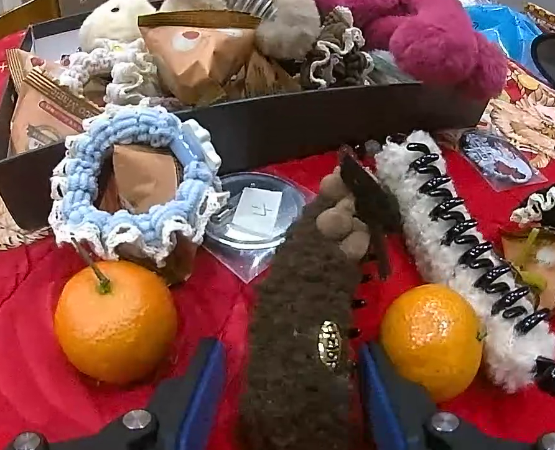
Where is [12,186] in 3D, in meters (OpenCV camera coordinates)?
(-0.110, -0.017, 0.129)

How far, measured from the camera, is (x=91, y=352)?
0.096 m

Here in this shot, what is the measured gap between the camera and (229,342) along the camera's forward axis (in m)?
0.126

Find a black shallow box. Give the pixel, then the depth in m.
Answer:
[298,122], 0.183 m

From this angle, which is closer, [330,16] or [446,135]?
[330,16]

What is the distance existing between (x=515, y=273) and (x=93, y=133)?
0.169 m

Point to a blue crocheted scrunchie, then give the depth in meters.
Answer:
(137,196), 0.128 meters

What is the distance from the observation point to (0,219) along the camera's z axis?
151 mm

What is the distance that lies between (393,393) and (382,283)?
0.069m

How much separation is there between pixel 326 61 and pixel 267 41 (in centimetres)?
3.0

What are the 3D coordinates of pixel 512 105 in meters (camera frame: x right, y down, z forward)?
(0.235, -0.124, 0.318)

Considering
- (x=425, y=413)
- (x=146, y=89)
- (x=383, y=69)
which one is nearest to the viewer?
(x=425, y=413)

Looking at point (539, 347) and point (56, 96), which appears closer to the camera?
point (539, 347)

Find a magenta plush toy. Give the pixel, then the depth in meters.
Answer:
(410, 22), 0.162 meters

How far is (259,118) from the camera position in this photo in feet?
0.559

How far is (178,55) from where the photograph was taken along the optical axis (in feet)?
0.490

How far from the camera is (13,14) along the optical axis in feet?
1.323

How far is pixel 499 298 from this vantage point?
11.7 centimetres

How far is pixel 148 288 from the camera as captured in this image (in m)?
0.110

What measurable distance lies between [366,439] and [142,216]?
0.102m

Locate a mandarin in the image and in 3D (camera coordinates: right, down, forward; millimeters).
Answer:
(116, 324), at (-46, 28, 99)
